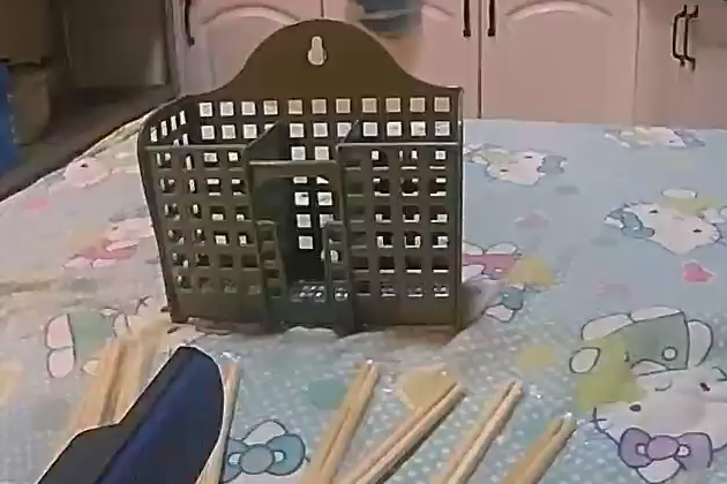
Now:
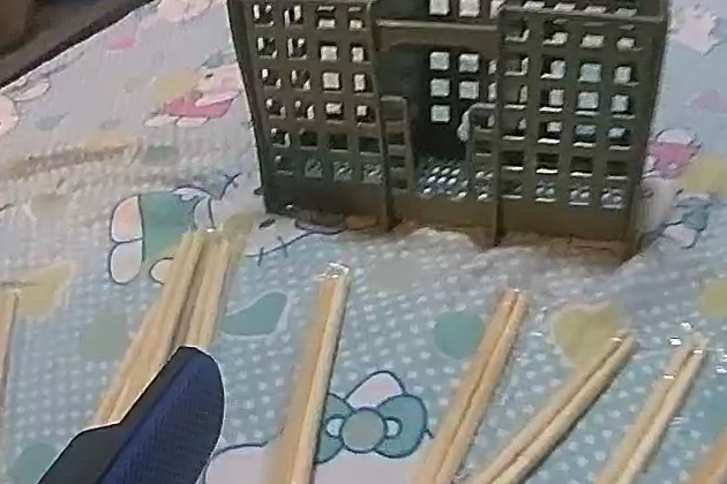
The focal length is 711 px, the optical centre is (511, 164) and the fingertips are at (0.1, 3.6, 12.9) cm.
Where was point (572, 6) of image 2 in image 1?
[398, 142]
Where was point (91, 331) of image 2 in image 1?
[37, 410]
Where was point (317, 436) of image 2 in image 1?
[222, 465]
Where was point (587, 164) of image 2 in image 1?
[418, 262]
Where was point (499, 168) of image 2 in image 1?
[351, 273]
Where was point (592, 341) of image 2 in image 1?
[431, 390]
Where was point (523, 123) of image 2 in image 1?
[365, 234]
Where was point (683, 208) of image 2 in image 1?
[502, 294]
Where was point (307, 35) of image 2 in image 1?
[197, 177]
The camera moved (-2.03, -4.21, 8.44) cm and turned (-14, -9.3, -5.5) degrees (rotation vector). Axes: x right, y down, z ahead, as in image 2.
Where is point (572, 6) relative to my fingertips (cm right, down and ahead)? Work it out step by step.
Same point in image 1: (398, 142)
Lens distortion: small
Corrected for the turn = (398, 142) rotated by (14, 9.3, 5.5) degrees = (524, -41)
Disparity in x = 524 − 572 = -48 px
Pixels from centre = 524 − 511 = 13 px
Depth = (focal length × move right − pixels from centre × move ahead) ÷ disparity = (711 × (-2.03) − 13 × 8.44) ÷ (-48) = (-1443.33 − 109.72) ÷ (-48) = -1553.05 ÷ (-48) = 32.4 cm
Right of the camera = (x − centre x) × depth ÷ focal length = (572 − 511) × 32.4 ÷ 711 = 2.8 cm
Down from the camera = (y − centre y) × depth ÷ focal length = (6 − 164) × 32.4 ÷ 711 = -7.2 cm
Offset = (right, down, depth) − fingertips = (2.8, -7.2, 32.4) − (0.1, 3.6, 12.9) = (2.7, -10.8, 19.5) cm
Between the fingers? no
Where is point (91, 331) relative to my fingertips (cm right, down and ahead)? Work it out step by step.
Same point in image 1: (37, 410)
Lens distortion: too large to triangulate
Depth by eye ≈ 24.8 cm
Right of the camera ≈ -17.2 cm
Down from the camera ≈ 6.8 cm
Offset = (right, down, depth) − fingertips = (-17.2, 6.8, 24.8) − (0.1, 3.6, 12.9) = (-17.3, 3.2, 11.9) cm
Between the fingers? no
